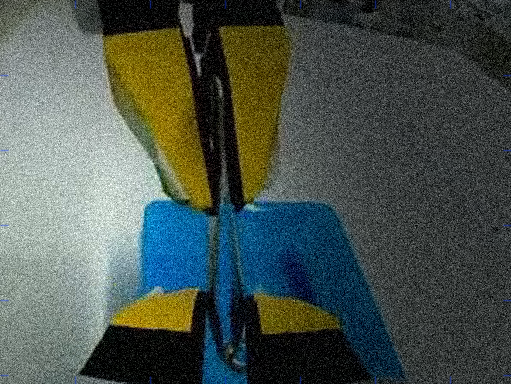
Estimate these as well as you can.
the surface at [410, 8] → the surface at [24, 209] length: 2738 millimetres
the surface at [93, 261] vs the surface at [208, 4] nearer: the surface at [208, 4]
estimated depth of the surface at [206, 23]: 99 millimetres
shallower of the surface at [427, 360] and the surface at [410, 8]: the surface at [427, 360]
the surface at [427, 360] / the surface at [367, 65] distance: 560 millimetres
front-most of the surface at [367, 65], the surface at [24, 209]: the surface at [24, 209]
